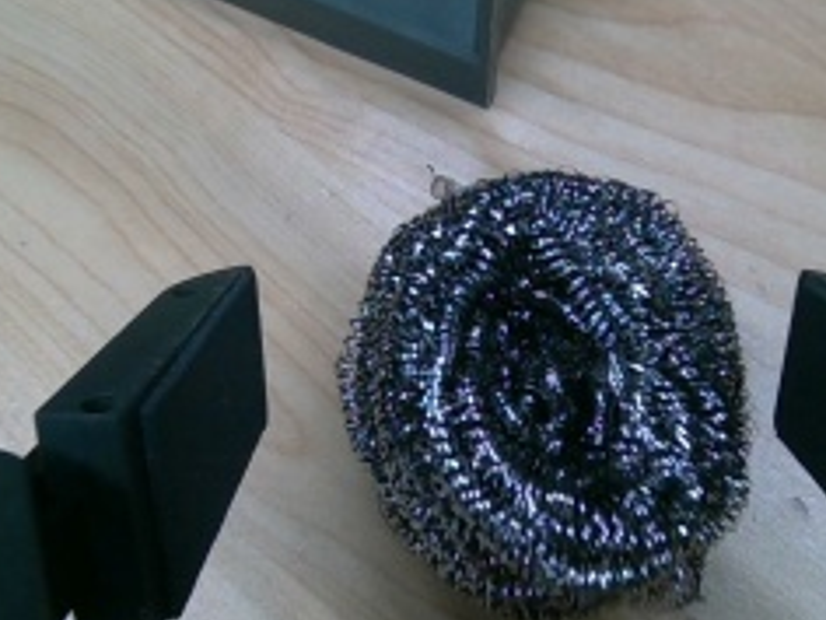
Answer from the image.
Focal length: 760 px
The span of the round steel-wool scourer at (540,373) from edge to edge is 5.3 centimeters.
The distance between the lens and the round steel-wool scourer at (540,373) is 9.8 centimeters.
